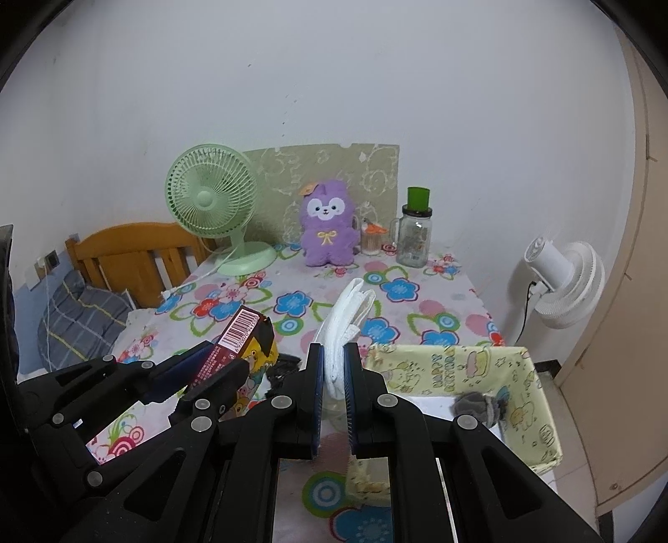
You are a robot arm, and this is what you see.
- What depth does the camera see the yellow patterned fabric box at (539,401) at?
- 17.8 centimetres
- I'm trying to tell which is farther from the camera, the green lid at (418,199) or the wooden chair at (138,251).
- the wooden chair
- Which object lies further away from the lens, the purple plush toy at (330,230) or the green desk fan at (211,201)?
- the purple plush toy
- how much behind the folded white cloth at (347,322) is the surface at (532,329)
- 74.3 centimetres
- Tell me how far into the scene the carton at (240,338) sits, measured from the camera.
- 14.7 centimetres
